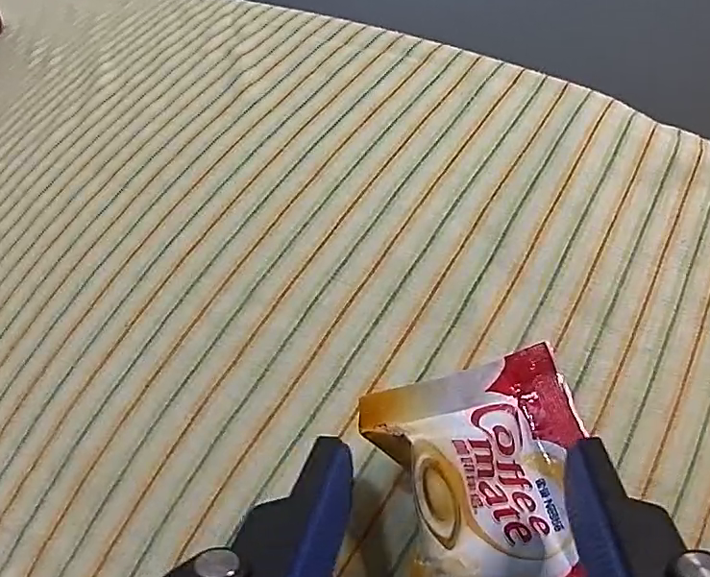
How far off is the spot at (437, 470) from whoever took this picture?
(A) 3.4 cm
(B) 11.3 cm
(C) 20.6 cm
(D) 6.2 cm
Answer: B
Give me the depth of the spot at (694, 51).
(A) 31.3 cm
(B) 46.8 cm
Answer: B
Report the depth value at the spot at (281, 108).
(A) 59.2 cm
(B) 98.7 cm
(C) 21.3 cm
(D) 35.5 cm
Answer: C
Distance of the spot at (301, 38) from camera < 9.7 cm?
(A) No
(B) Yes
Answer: A
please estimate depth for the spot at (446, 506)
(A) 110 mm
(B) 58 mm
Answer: A
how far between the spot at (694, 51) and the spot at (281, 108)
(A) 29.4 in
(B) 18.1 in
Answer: B
